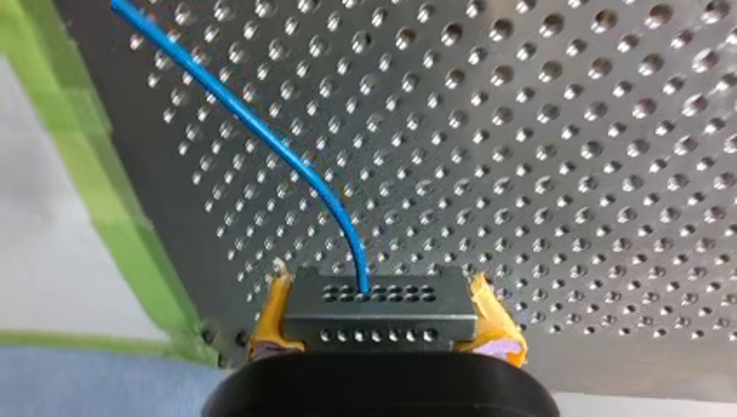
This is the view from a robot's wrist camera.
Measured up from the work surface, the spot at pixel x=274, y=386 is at 183 mm.
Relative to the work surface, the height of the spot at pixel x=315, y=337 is 155 mm.
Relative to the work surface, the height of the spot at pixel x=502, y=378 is 174 mm.
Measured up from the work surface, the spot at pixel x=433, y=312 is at 147 mm.
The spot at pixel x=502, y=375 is 173 mm above the work surface.
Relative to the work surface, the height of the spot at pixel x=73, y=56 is 0 mm.
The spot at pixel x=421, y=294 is 140 mm above the work surface.
